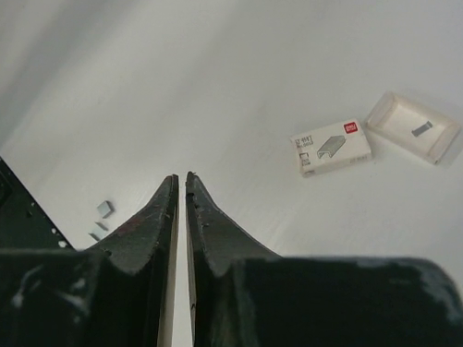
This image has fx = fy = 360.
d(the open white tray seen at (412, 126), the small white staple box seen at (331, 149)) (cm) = 6.1
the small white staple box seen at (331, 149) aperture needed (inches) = 1.3
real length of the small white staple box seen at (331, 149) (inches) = 2.0
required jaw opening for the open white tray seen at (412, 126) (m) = 0.035
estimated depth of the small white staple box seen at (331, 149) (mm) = 271
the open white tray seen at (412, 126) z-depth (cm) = 26.4
